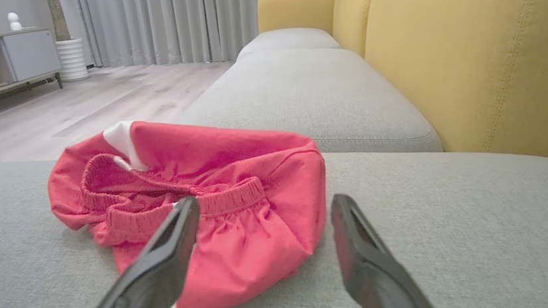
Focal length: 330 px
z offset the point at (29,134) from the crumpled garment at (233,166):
145.8 centimetres
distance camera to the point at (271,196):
25.9 centimetres
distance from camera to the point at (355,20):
167.3 centimetres
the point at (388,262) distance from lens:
7.6 centimetres
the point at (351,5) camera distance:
182.8 centimetres
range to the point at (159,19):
351.5 centimetres
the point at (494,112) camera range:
55.1 centimetres
